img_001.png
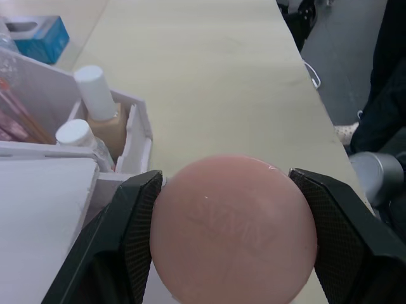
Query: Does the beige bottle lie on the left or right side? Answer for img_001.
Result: left
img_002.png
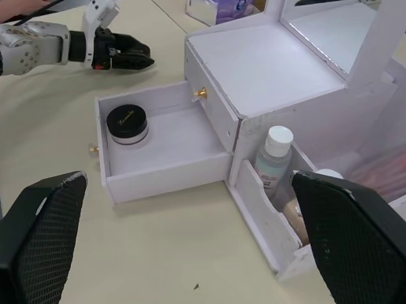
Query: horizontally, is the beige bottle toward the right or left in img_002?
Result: right
